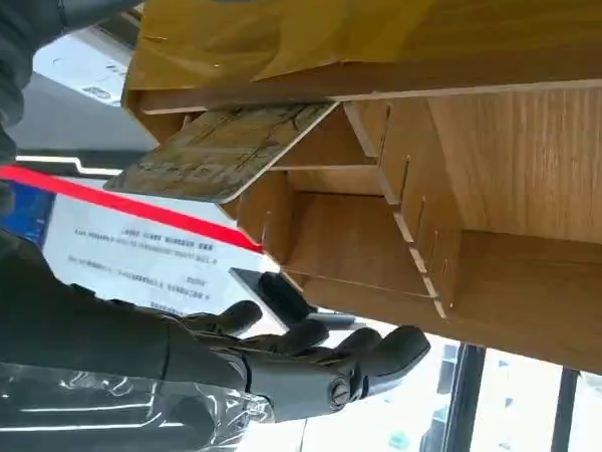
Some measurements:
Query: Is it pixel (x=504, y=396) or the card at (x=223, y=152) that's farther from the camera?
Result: Pixel (x=504, y=396)
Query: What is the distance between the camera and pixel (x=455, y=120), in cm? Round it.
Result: 17 cm
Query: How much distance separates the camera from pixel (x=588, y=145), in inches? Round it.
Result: 6 in
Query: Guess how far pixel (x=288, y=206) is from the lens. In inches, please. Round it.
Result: 11 in
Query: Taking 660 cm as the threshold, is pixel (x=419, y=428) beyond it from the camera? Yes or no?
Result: No
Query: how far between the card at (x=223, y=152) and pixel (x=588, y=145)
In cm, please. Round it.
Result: 13 cm
